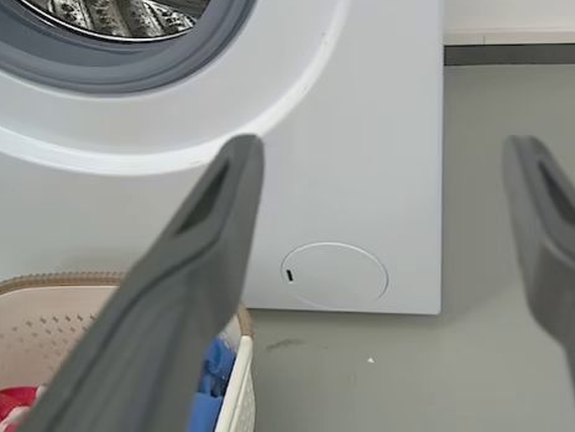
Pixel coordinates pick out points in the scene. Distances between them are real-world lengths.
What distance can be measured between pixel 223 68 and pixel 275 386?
0.354m

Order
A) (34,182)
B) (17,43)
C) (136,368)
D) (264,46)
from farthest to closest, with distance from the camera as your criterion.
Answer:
(34,182) → (17,43) → (264,46) → (136,368)

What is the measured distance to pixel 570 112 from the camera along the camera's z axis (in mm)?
963

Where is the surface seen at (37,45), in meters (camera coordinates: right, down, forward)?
(-0.232, -0.159, 0.583)

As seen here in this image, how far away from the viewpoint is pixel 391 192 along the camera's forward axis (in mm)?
572

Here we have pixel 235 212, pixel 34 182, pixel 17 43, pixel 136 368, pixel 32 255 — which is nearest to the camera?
pixel 136 368

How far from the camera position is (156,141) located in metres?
0.601

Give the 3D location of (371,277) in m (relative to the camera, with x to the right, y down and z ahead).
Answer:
(0.088, 0.065, 0.664)

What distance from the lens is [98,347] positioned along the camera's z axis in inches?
3.12

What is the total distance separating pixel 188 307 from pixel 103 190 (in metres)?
0.578

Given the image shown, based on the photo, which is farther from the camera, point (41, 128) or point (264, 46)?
point (41, 128)

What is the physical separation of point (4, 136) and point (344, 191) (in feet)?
1.097

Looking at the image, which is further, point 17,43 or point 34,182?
point 34,182

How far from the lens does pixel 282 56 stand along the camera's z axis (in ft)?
1.671

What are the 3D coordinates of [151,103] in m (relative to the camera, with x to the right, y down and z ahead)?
(-0.125, -0.104, 0.573)

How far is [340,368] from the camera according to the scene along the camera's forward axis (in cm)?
70.2

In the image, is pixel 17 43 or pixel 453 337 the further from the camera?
pixel 453 337

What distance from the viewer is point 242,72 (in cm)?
53.0

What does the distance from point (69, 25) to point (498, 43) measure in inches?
29.65

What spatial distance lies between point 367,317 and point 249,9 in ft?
1.320

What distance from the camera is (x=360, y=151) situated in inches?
21.36

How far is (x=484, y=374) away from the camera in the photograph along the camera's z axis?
0.665m

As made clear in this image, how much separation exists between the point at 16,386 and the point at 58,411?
0.663m
